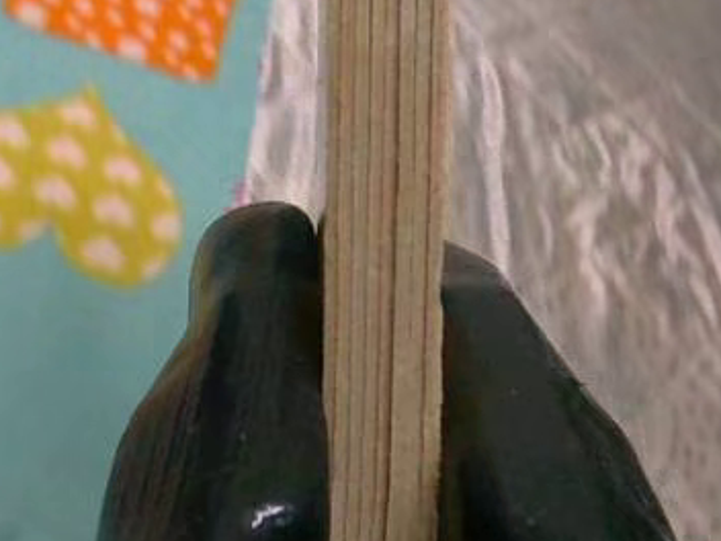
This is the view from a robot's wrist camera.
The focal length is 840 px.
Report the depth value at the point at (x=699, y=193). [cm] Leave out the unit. 72.3
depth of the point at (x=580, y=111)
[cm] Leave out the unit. 70.6
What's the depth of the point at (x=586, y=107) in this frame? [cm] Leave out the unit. 71.4
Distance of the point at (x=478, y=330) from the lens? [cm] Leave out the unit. 7.3
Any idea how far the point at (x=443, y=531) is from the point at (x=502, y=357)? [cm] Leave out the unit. 1.4
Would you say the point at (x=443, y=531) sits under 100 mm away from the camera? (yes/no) Yes
